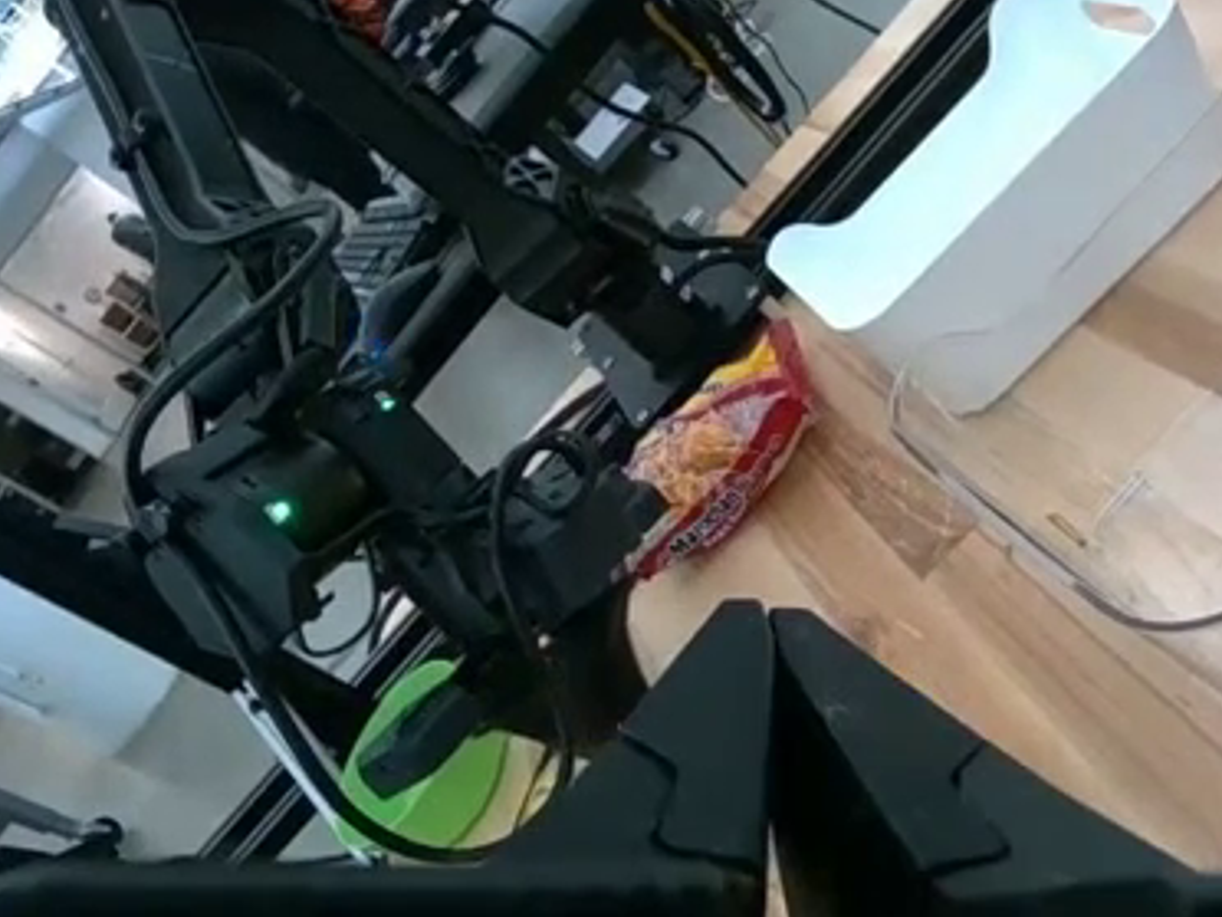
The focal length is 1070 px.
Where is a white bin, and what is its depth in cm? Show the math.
Position in the image: (1082, 146)
Edge pixels: (857, 341), (1180, 18)
Apparent span = sqrt((1180 - 857)^2 + (341 - 18)^2) = 457 px
Actual span: about 18.0 cm
Depth = focal length * actual span / apparent span = 1070 * 18.0 / 457 = 42.1 cm
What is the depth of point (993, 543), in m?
0.449
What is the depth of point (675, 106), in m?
3.805
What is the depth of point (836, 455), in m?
0.567
